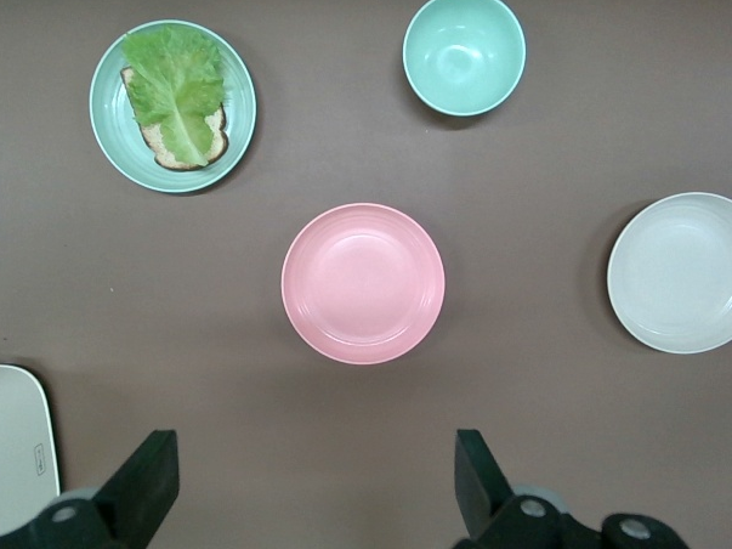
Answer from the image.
Still short of the pink plate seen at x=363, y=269 after the jaws advance 30 cm straight ahead?
A: Yes
B: No
A
Could you work out how far sideways the hand must move to line up with the pink plate?
A: 3.0 cm left
B: 3.0 cm right
B
